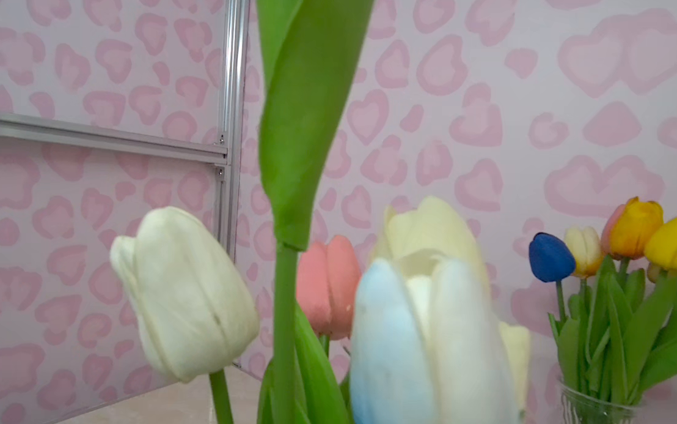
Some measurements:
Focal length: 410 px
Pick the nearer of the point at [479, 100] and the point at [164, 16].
The point at [479, 100]
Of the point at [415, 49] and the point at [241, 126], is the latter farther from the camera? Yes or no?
Yes
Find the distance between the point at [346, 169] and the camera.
679mm
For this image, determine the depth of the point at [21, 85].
536mm
